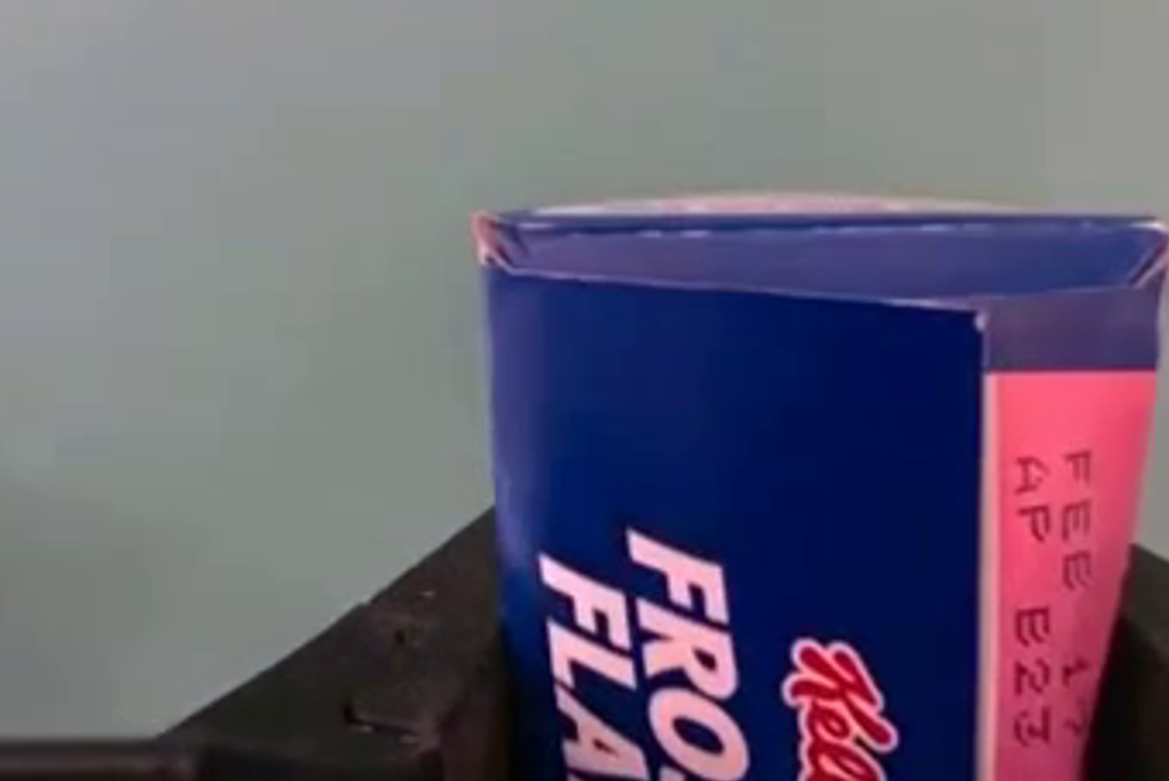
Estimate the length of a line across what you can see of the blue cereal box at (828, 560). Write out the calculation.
True size ~ 3.8 cm
Endpoints: (503, 560), (1126, 560)
Size in the image = 1126 - 503 = 623 px
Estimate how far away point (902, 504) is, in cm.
6.1
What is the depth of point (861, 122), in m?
0.235
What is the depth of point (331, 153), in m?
0.243
